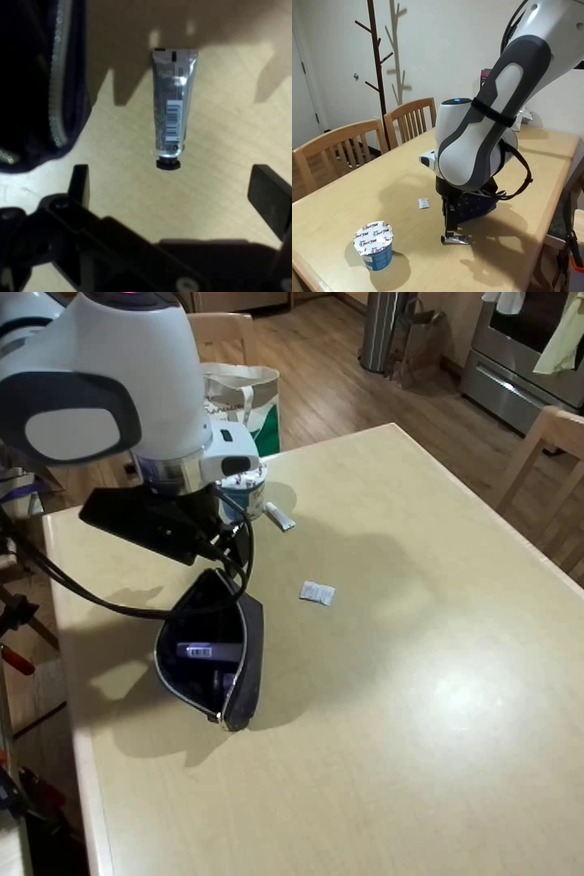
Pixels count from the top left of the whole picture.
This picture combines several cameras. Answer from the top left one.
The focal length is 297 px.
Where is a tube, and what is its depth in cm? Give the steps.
Location: (172, 105)
Opposite edges: (174, 49), (174, 169)
Span in the image = 169 - 49 = 120 px
True span ≈ 8.1 cm
Distance = focal length × true span / span in the image = 297 × 8.1 / 120 = 20.0 cm
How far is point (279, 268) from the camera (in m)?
0.074
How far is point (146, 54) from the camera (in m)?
0.195
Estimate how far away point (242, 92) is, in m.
0.206
